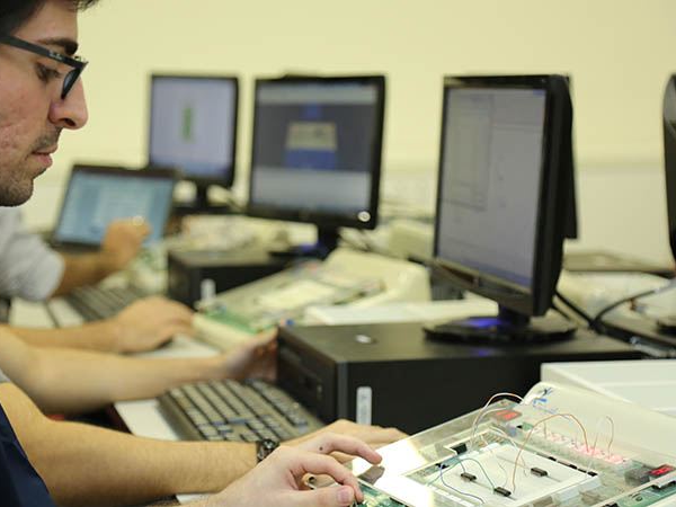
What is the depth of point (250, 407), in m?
1.53
